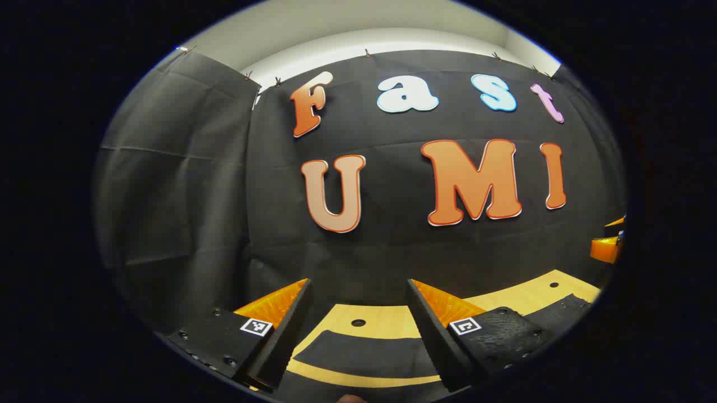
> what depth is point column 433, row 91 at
55.4 cm
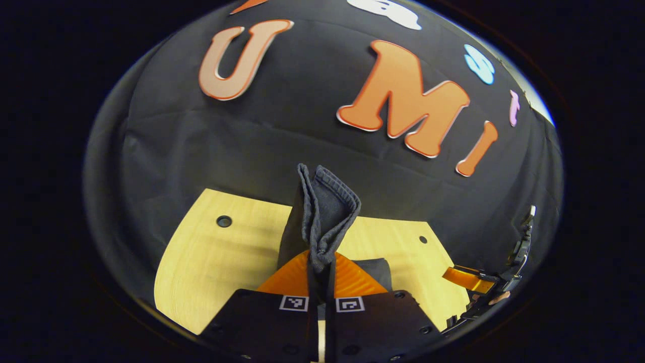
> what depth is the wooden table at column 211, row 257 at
32.3 cm
